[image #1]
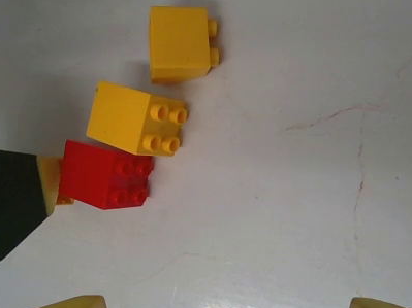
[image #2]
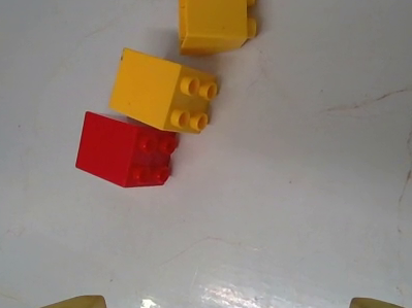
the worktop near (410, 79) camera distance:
16 centimeters
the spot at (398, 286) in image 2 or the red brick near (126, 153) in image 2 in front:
the spot at (398, 286) in image 2
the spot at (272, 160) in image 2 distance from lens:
19 centimeters
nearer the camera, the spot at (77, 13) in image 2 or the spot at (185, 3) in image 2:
the spot at (185, 3) in image 2
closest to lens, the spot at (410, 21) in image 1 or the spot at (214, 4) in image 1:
the spot at (410, 21) in image 1
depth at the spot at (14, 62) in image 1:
32 centimeters
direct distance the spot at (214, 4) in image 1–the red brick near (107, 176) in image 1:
11 centimeters
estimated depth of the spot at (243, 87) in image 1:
21 centimeters
